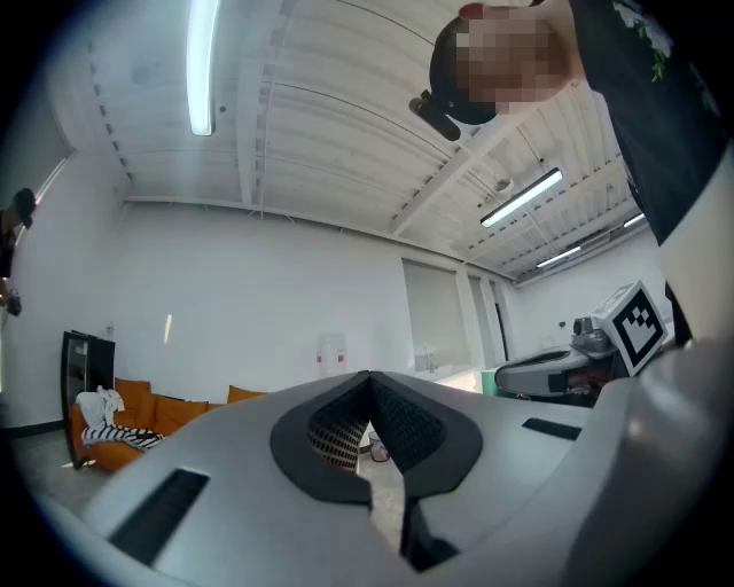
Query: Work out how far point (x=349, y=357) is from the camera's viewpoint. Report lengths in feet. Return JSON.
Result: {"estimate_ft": 6.1}
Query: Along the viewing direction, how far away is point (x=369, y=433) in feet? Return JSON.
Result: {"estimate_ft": 5.2}
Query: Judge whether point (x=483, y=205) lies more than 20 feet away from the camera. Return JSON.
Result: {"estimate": false}
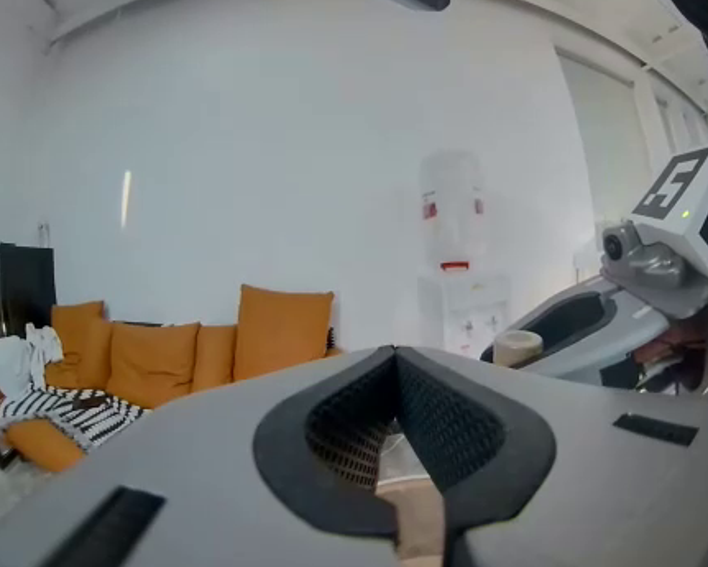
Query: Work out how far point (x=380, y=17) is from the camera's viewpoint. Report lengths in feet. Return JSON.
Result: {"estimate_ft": 3.1}
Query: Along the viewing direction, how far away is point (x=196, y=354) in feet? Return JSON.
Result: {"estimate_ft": 3.3}
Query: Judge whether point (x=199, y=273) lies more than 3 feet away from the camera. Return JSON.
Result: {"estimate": true}
